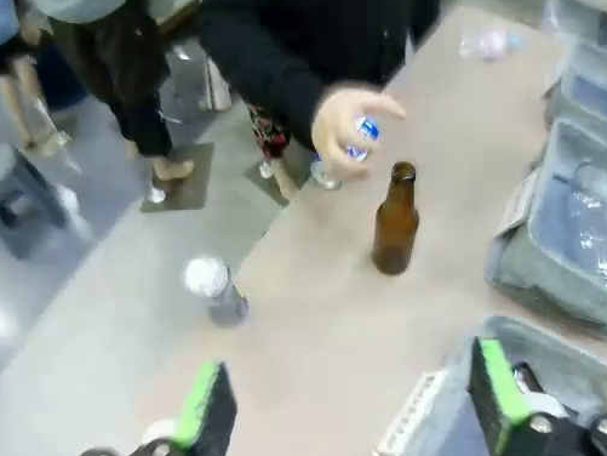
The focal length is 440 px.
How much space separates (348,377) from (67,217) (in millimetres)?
1810

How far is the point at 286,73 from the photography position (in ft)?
1.913

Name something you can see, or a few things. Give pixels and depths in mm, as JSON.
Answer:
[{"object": "table", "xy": [328, 336], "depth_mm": 548}, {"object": "brown bottle", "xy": [395, 229], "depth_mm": 509}, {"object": "silver-topped can", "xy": [217, 292], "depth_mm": 486}]

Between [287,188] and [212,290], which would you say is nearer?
[212,290]

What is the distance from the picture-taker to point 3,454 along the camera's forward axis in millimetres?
1235

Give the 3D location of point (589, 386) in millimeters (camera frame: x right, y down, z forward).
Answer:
(362, 200, 450)

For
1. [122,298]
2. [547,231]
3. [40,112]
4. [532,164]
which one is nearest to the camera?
[547,231]

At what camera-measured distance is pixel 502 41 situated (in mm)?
849

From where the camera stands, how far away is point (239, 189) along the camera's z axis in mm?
1882

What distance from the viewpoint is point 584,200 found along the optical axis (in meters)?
0.625

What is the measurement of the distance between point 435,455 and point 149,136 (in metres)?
1.486

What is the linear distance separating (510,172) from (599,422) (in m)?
0.672

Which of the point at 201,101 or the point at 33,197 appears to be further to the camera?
the point at 201,101

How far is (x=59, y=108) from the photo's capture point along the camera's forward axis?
230.4 centimetres

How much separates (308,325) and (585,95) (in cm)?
76.3

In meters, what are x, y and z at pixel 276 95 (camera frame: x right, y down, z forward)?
(-0.038, -0.182, 0.583)

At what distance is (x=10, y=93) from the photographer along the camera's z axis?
1.836 m

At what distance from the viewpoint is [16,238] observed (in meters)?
1.750
